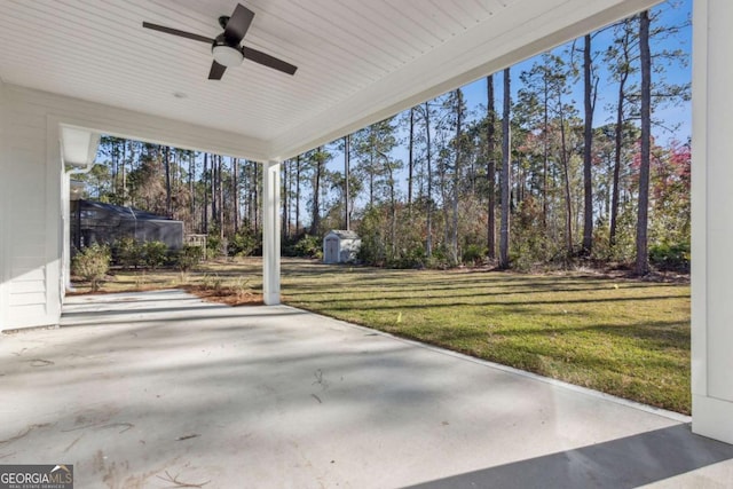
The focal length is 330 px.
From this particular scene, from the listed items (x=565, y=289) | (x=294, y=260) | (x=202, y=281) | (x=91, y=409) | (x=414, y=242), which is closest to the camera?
(x=91, y=409)

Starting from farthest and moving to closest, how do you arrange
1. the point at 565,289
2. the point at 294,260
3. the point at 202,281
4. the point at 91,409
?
the point at 294,260 > the point at 202,281 > the point at 565,289 > the point at 91,409

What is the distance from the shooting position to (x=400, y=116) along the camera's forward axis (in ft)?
52.6

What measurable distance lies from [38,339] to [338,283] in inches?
221

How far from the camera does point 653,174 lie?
10250mm

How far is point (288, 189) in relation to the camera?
22484 mm

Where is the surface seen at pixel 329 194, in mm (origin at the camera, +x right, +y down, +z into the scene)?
(-2377, -3218, 21219)

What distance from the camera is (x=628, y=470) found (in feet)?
4.96

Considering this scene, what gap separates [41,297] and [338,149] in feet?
57.1

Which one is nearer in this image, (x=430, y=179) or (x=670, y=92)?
(x=670, y=92)

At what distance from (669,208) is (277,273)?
11.2m

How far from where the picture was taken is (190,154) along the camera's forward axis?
2136 centimetres

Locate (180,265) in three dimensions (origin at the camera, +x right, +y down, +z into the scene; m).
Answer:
(-6.04, 0.67, 10.79)

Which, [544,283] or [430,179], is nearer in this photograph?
[544,283]

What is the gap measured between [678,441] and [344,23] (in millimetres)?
3441

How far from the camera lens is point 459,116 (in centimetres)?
1405

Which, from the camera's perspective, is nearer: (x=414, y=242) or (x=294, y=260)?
(x=414, y=242)

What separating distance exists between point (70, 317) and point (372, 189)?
46.0 feet

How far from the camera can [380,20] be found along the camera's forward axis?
2.62 metres

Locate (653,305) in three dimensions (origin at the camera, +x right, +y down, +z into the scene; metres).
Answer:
(4.56, 0.97, 5.29)

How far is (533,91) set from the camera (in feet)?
44.0

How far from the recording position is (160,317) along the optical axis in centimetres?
449

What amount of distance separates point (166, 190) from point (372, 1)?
65.5ft
